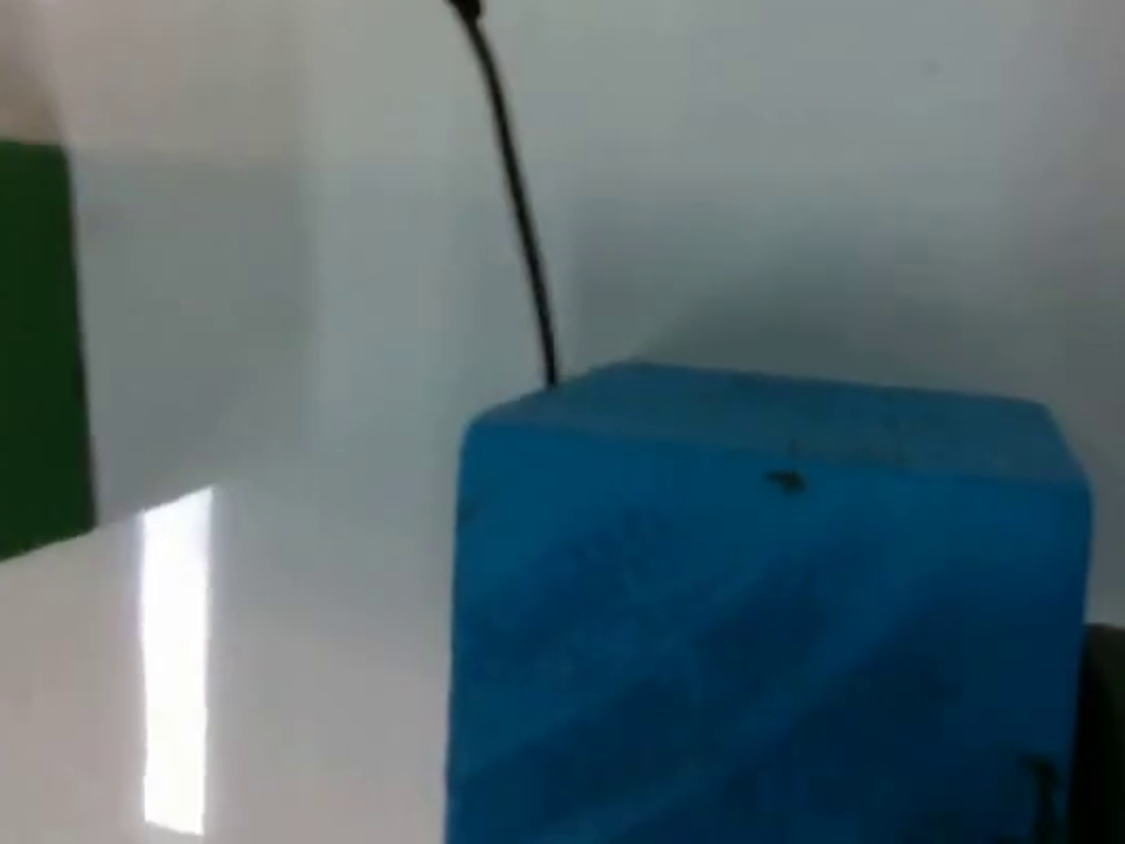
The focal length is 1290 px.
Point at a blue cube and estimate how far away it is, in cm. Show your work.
Position in the image: (763, 610)
Edges: (454, 603), (1085, 603)
Size in pixels = 1085 - 454 = 631 px
Actual size ~ 4.7 cm
Distance = focal length * actual size / size in pixels = 1290 * 4.7 / 631 = 9.6 cm
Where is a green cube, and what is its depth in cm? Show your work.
Position in the image: (18, 354)
Edges: (35, 143), (35, 548)
Size in pixels = 548 - 143 = 405 px
Actual size ~ 4.8 cm
Distance = focal length * actual size / size in pixels = 1290 * 4.8 / 405 = 15.3 cm
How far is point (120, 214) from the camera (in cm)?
16.2
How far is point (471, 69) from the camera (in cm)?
15.2
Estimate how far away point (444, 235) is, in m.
0.154
